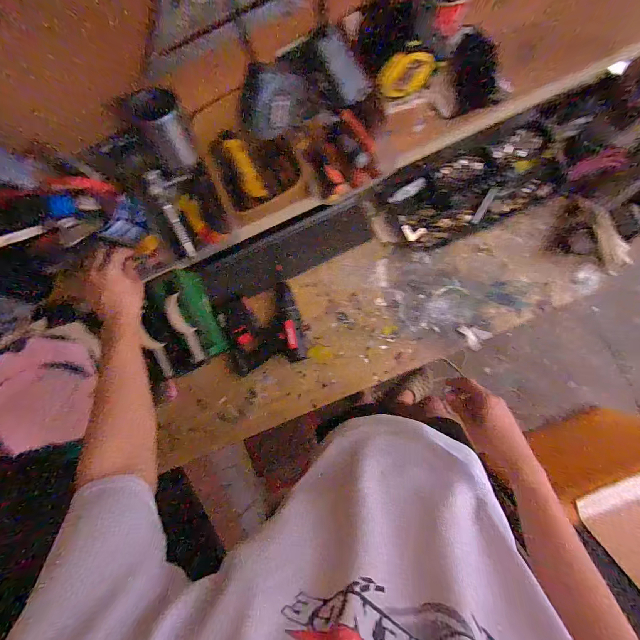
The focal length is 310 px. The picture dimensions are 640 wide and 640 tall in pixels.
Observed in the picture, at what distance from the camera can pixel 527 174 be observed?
2.121 ft

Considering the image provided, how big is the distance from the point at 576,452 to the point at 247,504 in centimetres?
121.6

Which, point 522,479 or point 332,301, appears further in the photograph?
point 332,301

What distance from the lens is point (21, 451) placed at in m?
0.525

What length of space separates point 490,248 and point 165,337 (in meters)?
0.726

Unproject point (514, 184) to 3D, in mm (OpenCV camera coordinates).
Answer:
(413, -287, 650)

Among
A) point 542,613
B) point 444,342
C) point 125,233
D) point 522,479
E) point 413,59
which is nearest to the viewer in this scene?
point 542,613

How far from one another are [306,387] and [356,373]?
122 millimetres

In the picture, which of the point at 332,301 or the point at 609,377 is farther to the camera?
the point at 609,377

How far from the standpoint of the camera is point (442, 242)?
67.9 cm

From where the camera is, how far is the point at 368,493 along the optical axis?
0.364 m

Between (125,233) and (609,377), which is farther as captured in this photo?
(609,377)

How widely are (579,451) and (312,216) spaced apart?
127.9 cm

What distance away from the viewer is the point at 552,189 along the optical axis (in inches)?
25.16

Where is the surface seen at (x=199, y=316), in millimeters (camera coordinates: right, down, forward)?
(-263, -8, 666)

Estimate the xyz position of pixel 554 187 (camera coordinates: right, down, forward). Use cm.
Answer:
(49.0, -27.6, 63.8)

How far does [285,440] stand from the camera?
715 millimetres

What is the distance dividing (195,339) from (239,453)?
0.926 feet

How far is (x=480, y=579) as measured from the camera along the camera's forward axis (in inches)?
10.41

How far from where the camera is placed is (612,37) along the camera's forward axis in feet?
1.866

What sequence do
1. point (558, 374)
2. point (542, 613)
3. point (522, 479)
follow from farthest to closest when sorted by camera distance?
point (558, 374), point (522, 479), point (542, 613)

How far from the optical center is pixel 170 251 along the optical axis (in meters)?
0.601

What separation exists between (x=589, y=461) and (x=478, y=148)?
1.193 metres
